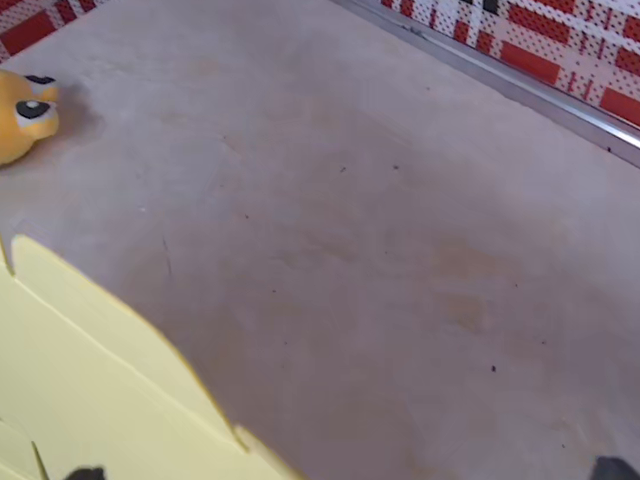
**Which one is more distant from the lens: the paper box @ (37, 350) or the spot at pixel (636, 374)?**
spot at pixel (636, 374)

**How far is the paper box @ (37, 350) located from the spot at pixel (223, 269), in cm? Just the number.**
26.9

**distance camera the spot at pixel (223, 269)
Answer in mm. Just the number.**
489

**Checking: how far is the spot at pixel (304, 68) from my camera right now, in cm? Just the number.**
61.1

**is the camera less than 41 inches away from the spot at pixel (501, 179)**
yes

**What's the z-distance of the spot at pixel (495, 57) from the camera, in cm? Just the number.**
60.9

